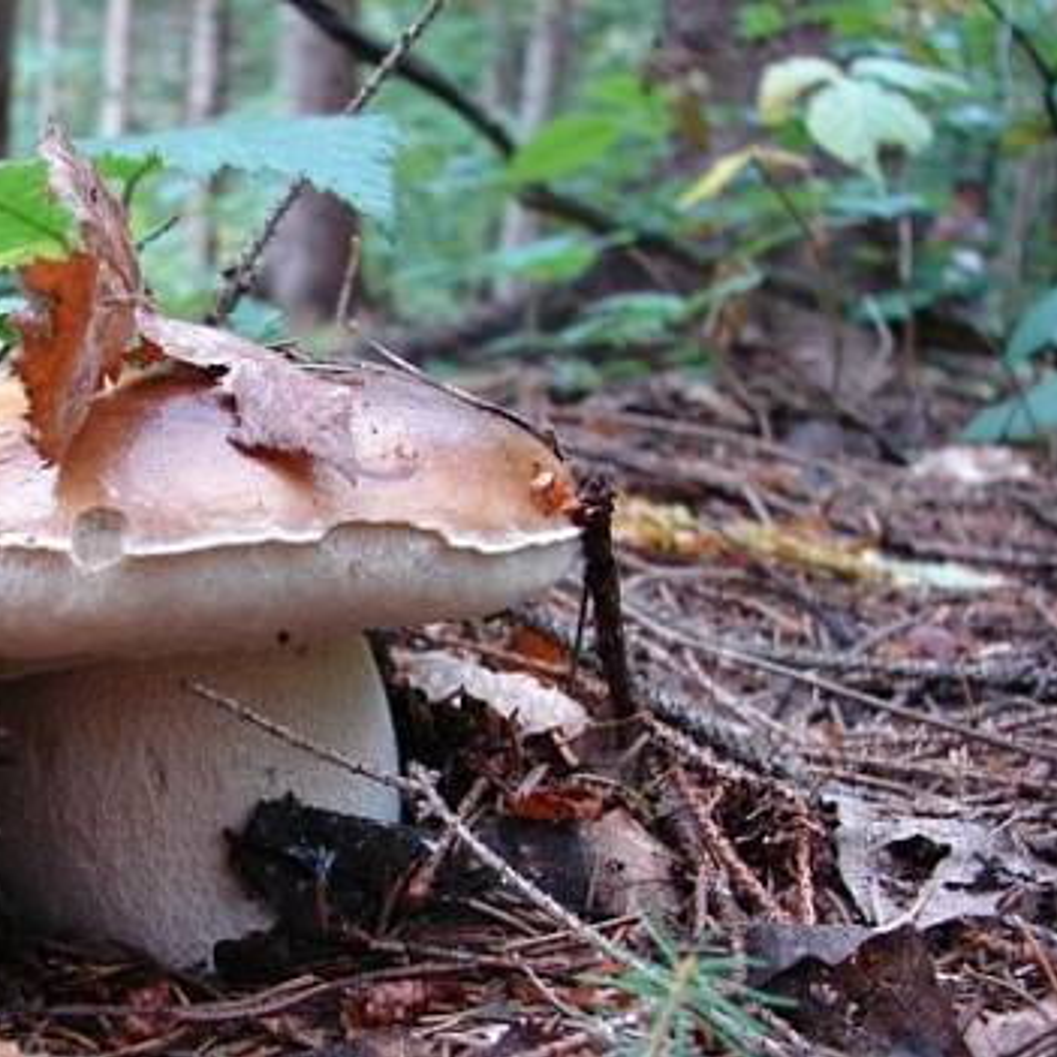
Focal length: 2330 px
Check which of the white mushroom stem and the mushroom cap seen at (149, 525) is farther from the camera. the white mushroom stem
